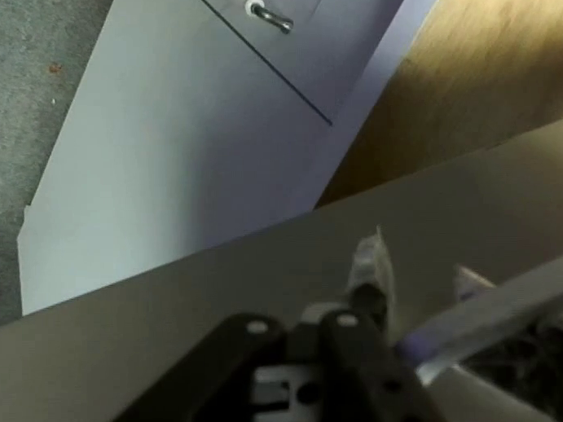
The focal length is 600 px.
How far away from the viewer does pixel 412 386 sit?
9.5cm

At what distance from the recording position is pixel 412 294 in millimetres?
175

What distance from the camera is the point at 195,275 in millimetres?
194

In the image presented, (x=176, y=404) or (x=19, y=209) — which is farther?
(x=19, y=209)

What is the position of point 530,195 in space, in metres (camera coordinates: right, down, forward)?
(0.089, -0.006, 0.210)

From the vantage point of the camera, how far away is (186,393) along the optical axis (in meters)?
0.099

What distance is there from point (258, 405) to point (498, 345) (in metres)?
0.057

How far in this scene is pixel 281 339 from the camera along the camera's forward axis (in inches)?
4.58

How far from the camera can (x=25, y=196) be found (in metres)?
1.313

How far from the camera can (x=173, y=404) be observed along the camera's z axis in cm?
9.6

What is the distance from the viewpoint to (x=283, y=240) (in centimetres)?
20.3

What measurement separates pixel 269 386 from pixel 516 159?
16.6cm

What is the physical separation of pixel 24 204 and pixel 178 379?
133.1 cm

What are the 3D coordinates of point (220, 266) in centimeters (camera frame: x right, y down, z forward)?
(-2.0, 1.8, 19.6)

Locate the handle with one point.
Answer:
[548, 291]

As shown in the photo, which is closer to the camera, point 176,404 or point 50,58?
point 176,404

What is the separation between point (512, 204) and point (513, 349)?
96mm
